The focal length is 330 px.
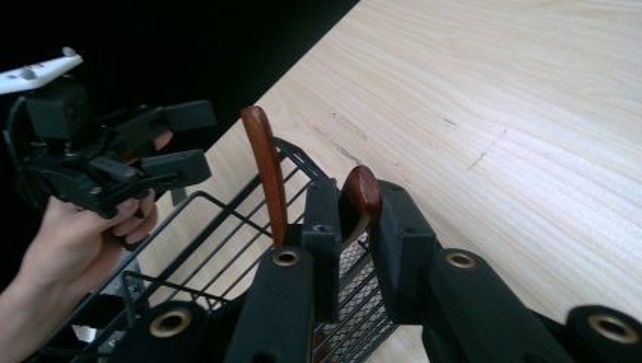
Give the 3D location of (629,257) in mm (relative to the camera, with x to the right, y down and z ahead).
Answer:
(183, 46, 195)

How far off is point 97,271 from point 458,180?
31.3cm

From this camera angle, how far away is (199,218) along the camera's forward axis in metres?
0.38

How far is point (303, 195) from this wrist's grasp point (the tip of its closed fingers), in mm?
214

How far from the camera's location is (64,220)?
24.5 cm

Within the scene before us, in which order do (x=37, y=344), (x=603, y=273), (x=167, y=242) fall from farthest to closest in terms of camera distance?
(x=167, y=242)
(x=37, y=344)
(x=603, y=273)

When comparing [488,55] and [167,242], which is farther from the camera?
[167,242]

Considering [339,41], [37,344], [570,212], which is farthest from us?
[339,41]

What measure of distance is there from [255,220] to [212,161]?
126 millimetres

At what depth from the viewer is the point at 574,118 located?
0.800ft

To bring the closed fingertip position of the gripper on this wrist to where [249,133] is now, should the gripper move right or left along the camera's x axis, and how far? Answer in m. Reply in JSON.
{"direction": "left", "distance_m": 0.045}

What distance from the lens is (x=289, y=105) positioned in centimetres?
40.2

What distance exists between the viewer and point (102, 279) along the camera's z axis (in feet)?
0.94

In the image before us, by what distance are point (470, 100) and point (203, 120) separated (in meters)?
0.24

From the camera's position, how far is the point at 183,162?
0.729 ft

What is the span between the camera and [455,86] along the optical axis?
1.001 feet

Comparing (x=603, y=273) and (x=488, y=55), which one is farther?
(x=488, y=55)

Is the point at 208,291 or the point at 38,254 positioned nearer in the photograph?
the point at 38,254

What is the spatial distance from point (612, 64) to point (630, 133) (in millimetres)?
64

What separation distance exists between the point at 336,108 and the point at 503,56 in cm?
16.5

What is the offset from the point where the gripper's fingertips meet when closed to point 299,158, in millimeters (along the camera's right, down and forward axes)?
(-20, -19, 61)

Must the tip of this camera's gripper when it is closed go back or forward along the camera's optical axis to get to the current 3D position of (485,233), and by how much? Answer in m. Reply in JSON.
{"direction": "forward", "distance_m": 0.124}

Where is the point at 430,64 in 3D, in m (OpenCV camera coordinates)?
(0.111, -0.118, 0.331)

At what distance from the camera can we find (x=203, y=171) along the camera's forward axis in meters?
0.23

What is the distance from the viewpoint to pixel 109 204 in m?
0.22

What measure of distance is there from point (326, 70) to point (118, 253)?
294 mm

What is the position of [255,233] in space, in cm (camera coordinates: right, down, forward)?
(-6.6, 5.3, 33.4)
